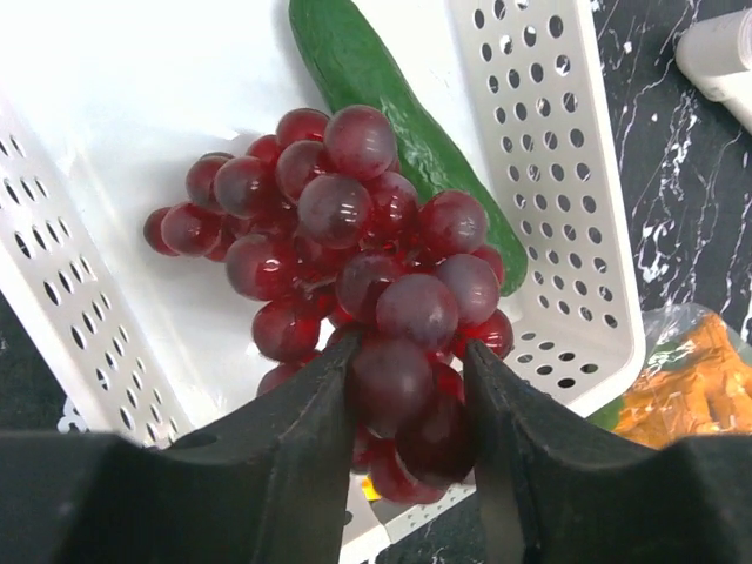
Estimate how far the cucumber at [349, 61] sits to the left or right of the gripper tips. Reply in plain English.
The sideways correction needed to align the end effector with the cucumber at [349, 61] is 2.5 cm to the left.
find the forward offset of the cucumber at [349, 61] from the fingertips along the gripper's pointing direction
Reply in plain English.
Moving straight along its axis, the tool tip reaches the level of the cucumber at [349, 61] after 11.8 cm.
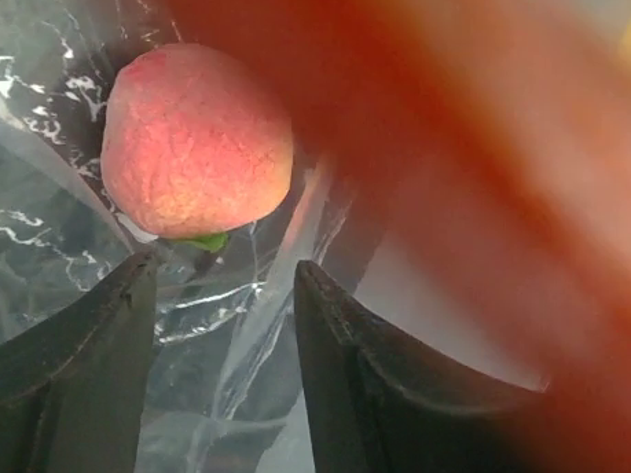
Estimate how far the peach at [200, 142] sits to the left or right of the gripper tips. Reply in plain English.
The sideways correction needed to align the end effector with the peach at [200, 142] is 0.8 cm to the left.
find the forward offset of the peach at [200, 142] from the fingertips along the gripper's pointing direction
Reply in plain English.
Moving straight along its axis, the tool tip reaches the level of the peach at [200, 142] after 6.1 cm.
